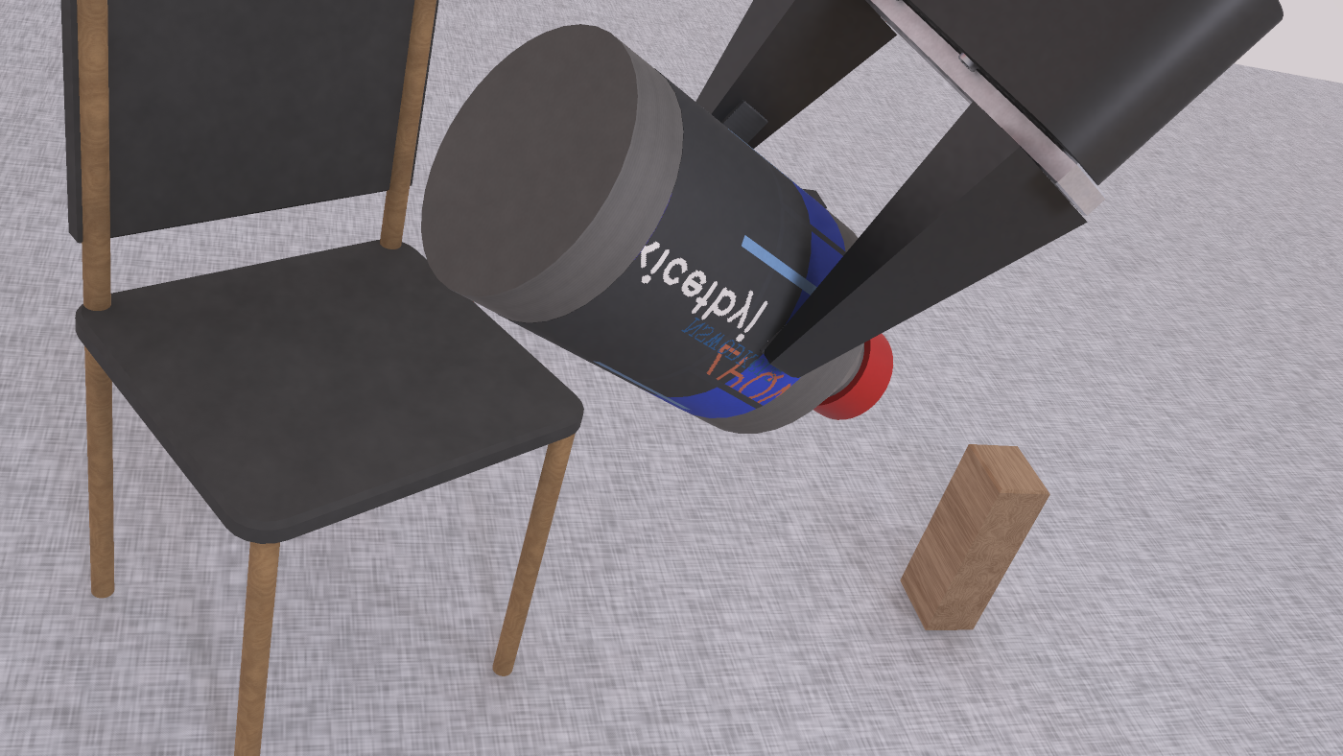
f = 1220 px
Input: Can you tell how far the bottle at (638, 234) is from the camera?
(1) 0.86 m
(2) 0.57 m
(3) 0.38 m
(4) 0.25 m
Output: (4)
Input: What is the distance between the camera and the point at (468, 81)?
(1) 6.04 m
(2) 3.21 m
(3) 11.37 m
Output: (2)
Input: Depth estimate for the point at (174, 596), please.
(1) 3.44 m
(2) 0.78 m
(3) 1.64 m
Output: (3)
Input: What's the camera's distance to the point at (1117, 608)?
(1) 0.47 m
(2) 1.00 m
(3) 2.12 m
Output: (3)
